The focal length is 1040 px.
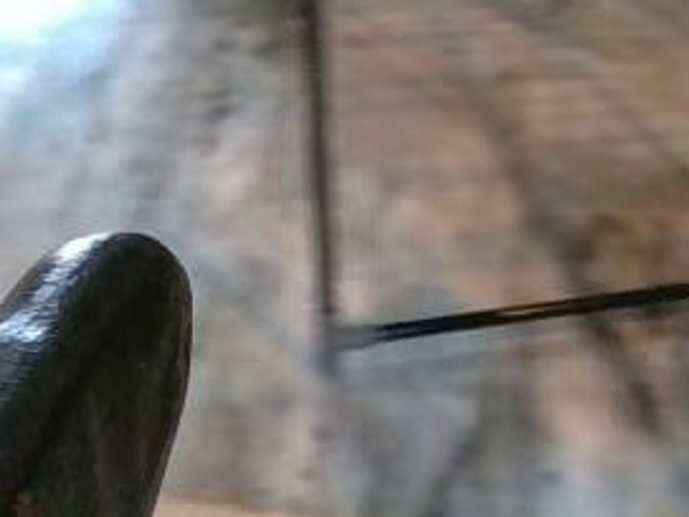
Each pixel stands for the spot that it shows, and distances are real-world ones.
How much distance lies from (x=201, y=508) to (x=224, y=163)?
42.2 cm

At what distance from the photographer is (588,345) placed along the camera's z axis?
998 mm

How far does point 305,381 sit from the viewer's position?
95.4 cm

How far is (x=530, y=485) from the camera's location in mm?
892

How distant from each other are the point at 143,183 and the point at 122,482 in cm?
106.0

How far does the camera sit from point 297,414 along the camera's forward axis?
3.053ft

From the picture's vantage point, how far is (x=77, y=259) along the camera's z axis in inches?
3.57

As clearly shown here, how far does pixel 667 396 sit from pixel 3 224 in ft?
2.218

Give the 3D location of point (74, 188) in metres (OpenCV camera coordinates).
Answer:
(-0.279, -0.073, 1.110)

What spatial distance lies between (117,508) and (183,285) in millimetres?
26

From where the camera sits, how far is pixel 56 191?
1105 millimetres

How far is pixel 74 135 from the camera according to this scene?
116.8cm

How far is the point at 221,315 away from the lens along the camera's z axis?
1.003 metres

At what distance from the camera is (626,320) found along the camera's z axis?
1025 millimetres

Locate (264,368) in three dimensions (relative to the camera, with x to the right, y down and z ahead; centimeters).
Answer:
(-7.1, 10.2, 96.3)

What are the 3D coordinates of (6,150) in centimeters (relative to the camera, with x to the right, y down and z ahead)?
(-35.9, -11.5, 114.4)

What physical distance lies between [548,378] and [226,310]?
0.315 meters
